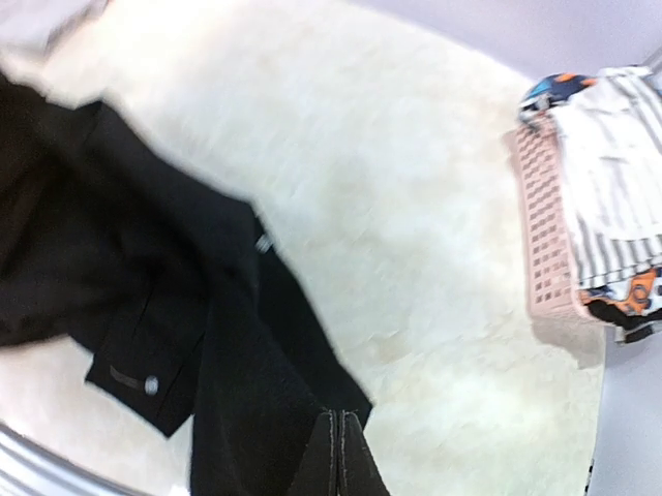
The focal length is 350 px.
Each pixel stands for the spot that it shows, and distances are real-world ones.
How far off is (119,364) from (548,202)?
0.47 metres

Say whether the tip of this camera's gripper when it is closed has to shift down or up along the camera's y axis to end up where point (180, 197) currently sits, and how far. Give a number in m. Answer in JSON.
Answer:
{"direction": "up", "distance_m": 0.092}

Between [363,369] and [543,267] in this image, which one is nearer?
[363,369]

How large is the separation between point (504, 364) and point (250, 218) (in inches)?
12.01

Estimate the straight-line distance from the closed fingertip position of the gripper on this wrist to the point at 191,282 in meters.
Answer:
0.23

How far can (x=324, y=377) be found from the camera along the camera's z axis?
28.8cm

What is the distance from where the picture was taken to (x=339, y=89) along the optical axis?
1.351 ft

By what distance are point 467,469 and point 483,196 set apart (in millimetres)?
314

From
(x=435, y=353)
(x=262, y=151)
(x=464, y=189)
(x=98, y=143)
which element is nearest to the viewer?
(x=98, y=143)

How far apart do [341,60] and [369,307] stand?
32.5cm

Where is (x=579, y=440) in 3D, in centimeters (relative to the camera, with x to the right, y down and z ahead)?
(31.7, 24.9, 32.8)

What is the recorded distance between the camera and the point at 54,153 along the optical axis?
0.747ft

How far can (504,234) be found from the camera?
15.52 inches

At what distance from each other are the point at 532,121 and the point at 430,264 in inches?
9.14

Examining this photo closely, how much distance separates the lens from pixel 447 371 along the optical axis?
12.80 inches

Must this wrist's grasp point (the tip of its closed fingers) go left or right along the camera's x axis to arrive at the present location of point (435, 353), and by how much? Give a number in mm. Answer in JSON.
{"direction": "right", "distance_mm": 101}

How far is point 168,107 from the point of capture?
35.4 centimetres

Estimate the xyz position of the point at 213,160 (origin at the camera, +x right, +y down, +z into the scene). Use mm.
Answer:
(-123, -89, 345)

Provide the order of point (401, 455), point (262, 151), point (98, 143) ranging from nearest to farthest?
point (98, 143) → point (401, 455) → point (262, 151)

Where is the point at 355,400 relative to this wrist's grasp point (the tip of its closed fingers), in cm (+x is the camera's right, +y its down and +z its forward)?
(1.9, 8.1, 19.5)

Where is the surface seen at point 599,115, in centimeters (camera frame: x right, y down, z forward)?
(31.6, -15.6, 31.5)

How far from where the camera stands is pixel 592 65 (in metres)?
0.47

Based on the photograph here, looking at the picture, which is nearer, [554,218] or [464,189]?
[554,218]

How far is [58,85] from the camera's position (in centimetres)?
33.4

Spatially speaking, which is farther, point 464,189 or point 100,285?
point 464,189

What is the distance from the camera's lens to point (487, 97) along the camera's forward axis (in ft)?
1.55

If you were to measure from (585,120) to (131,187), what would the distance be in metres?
0.49
